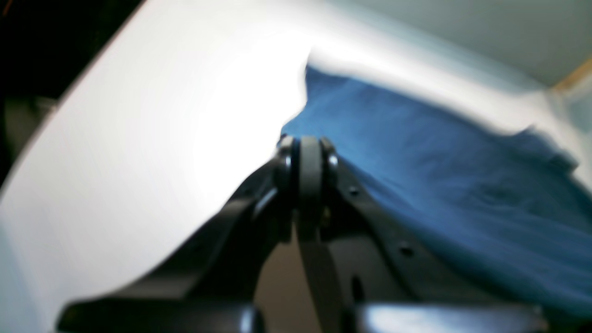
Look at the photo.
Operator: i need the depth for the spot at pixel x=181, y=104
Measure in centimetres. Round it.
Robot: Somewhere near 36 centimeters.
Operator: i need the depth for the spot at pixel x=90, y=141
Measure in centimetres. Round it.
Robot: Somewhere near 30 centimeters.
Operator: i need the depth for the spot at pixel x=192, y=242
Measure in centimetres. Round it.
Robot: Somewhere near 6 centimeters.
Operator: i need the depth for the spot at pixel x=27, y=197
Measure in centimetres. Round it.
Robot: Somewhere near 26 centimeters.
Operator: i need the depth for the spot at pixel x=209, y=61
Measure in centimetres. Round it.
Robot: Somewhere near 42 centimeters.
